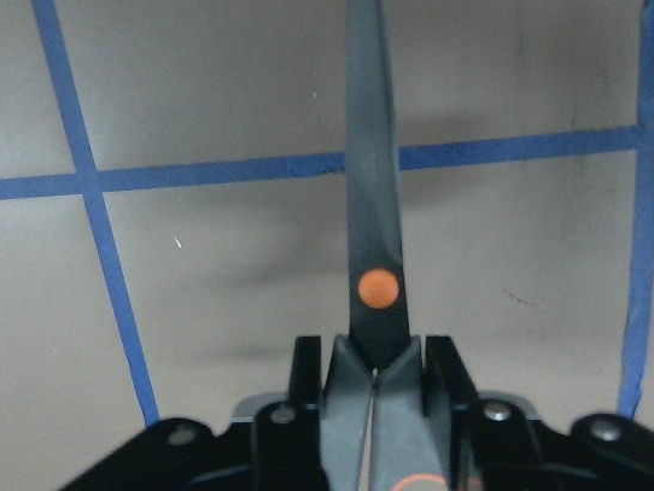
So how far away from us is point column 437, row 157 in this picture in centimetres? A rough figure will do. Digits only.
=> 23
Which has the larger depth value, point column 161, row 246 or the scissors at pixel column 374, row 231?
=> point column 161, row 246
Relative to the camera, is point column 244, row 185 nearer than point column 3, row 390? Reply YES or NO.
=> YES
